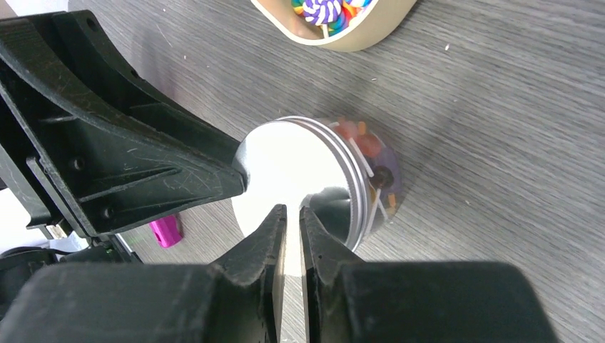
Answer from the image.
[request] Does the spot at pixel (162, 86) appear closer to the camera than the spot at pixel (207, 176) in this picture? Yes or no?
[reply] No.
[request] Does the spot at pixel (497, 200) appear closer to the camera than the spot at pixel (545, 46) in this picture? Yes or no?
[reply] No.
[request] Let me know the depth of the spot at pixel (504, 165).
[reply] About 0.154 metres from the camera.
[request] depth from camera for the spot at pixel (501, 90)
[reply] 0.149 metres.
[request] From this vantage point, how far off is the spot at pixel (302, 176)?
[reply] Maybe 0.148 metres.
